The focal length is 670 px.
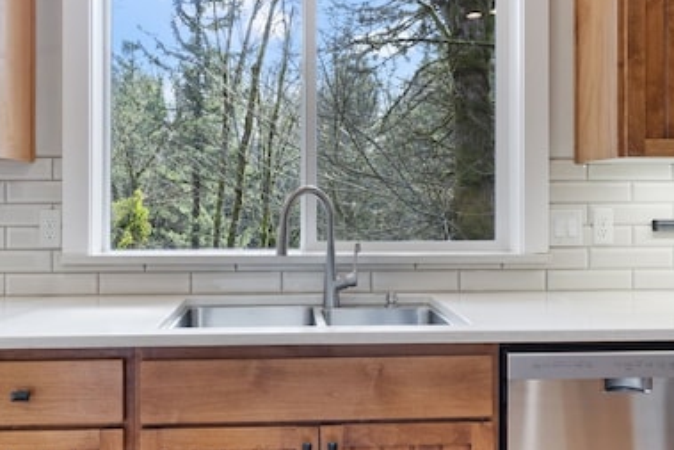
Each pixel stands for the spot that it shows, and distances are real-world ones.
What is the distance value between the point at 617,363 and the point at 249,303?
1101 mm

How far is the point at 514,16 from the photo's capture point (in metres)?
2.30

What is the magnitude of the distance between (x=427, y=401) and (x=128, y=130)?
1.36 m

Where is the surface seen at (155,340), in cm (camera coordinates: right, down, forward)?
(-43, 27, 160)

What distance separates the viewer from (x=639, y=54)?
193 cm

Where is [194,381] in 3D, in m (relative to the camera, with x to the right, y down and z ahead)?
(-0.34, 0.37, 1.62)

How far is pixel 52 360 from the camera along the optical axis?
5.25 ft

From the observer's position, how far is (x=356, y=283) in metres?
2.13

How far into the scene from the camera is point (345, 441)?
64.9 inches

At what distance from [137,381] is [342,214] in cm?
97

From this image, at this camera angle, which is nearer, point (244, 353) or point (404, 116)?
point (244, 353)

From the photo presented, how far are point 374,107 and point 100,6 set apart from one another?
3.25ft

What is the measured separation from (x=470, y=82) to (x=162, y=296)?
50.4 inches

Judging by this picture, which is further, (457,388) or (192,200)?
(192,200)

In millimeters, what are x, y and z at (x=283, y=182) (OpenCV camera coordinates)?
(-186, -150, 2339)

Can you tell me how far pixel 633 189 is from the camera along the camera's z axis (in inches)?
90.9

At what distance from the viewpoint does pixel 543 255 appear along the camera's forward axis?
229cm

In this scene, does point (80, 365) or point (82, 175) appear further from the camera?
point (82, 175)

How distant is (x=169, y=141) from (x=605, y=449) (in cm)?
161

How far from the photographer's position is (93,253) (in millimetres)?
2174

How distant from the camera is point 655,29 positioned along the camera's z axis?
6.35 feet
